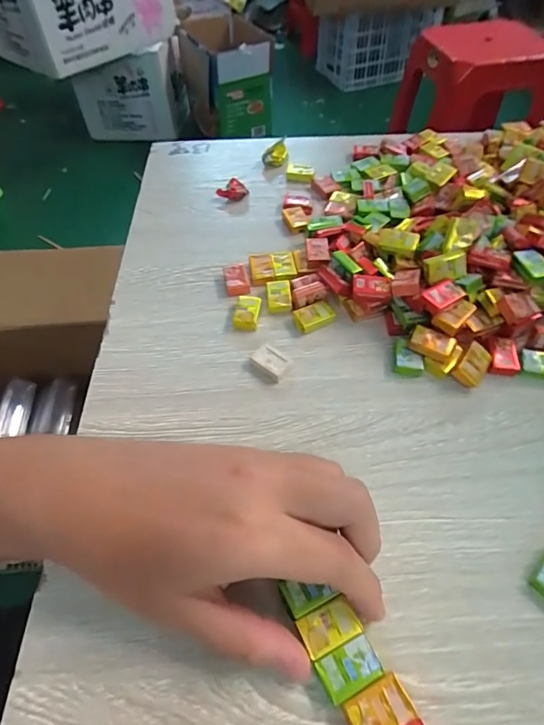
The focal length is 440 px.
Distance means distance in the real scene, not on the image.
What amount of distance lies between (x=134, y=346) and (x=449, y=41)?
3.448 feet

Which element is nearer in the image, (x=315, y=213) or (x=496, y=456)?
(x=496, y=456)

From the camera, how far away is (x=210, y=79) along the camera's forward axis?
1329mm

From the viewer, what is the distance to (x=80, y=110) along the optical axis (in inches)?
65.05

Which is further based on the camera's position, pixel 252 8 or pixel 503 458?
pixel 252 8

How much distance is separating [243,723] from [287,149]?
1.441 ft

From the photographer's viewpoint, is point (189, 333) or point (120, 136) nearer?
point (189, 333)

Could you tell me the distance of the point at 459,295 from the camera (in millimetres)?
282

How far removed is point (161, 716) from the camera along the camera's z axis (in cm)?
18.5

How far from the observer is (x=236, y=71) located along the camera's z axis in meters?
1.314

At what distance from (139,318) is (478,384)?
9.24 inches

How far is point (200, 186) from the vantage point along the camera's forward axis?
417 millimetres

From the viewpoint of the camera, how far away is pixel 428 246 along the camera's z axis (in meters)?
0.308

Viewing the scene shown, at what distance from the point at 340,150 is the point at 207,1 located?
148.1cm

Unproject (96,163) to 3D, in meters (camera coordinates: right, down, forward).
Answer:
(-0.658, -0.747, 1.668)

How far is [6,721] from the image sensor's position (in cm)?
18.5

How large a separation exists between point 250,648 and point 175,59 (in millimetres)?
1612

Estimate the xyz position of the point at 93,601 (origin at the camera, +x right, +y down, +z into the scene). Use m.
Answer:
(-0.085, 0.114, 0.211)

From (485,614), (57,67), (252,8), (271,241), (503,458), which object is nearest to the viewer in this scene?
(485,614)

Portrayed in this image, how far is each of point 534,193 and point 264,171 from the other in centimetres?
23.2

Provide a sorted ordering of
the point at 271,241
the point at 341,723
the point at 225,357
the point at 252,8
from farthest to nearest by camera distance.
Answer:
1. the point at 252,8
2. the point at 271,241
3. the point at 225,357
4. the point at 341,723

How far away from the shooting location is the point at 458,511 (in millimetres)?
233

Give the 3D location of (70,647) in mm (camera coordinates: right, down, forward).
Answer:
(-91, 129, 201)
